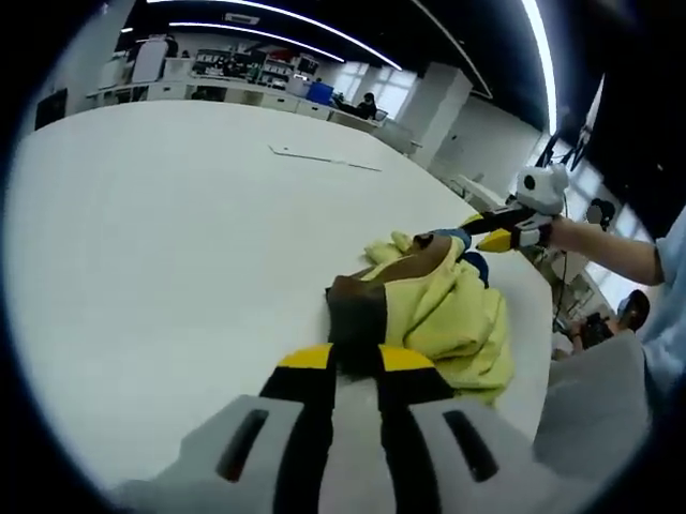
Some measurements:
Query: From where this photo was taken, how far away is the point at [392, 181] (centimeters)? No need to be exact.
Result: 52 centimeters
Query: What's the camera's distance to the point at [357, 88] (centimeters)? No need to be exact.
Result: 522 centimeters
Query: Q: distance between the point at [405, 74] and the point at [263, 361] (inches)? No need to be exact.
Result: 248 inches
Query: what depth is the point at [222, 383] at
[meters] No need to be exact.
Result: 0.10 meters
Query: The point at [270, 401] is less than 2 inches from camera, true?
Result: no
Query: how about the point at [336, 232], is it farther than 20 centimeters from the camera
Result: yes
